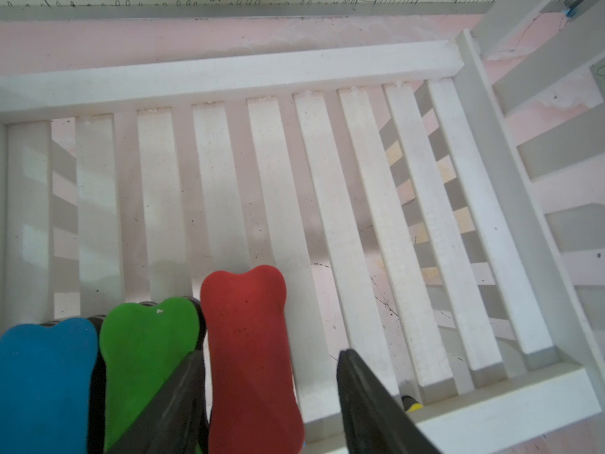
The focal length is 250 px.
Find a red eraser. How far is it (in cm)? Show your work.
Pixel: (257, 423)
Opposite edges: (210, 363), (290, 359)
Apparent size = √((290 - 210)² + (363 - 359)²) = 80 px
Real size ≈ 3.2 cm
Depth = focal length × real size / apparent size = 250 × 3.2 / 80 = 10.0 cm
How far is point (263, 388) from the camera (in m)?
0.101
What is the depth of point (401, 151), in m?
0.164
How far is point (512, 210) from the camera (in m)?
0.150
